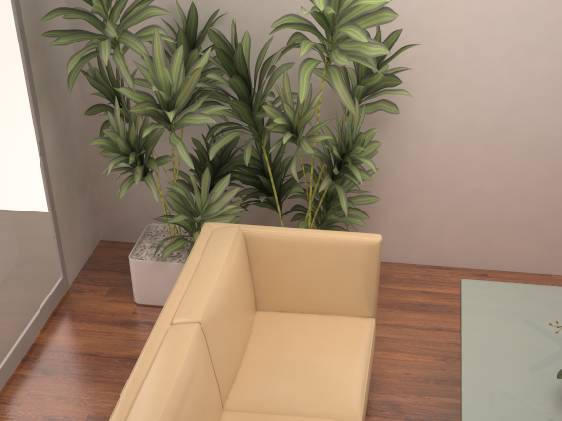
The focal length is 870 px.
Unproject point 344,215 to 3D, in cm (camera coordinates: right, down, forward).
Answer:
(35, 3, 491)

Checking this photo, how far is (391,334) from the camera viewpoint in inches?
187

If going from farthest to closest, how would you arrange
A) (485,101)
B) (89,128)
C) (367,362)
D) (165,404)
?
(89,128)
(485,101)
(367,362)
(165,404)

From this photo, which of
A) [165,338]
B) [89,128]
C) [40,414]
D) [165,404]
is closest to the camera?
[165,404]

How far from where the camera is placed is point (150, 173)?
4.55m

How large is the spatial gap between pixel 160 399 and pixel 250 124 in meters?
1.93

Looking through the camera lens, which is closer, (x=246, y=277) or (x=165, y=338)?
(x=165, y=338)

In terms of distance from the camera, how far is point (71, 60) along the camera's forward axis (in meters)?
4.24

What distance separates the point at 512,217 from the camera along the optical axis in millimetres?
5160

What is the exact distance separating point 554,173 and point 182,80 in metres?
2.15

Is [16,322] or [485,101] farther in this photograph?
[485,101]

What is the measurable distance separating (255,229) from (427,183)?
140cm

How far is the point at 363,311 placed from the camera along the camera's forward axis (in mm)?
4203

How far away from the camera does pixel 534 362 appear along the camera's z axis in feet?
11.9

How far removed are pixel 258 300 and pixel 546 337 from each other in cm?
136

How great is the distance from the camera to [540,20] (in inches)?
183

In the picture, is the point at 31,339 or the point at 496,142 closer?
the point at 31,339

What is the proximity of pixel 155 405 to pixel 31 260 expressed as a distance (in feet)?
6.35

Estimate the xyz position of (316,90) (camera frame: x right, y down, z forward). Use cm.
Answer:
(20, -66, 500)

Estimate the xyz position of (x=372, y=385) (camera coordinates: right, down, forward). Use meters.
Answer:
(0.47, 0.89, 4.36)

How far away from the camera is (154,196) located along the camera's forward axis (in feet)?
14.8

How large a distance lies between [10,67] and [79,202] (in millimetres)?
1170

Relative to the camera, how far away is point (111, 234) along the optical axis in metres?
5.67
